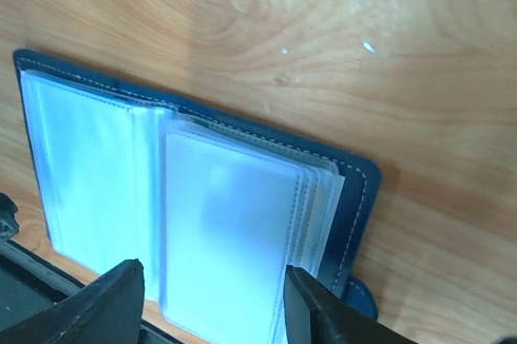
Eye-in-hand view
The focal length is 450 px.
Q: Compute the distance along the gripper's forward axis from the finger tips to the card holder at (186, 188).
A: Roughly 33 mm.
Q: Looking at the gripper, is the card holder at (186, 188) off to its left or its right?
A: Left.
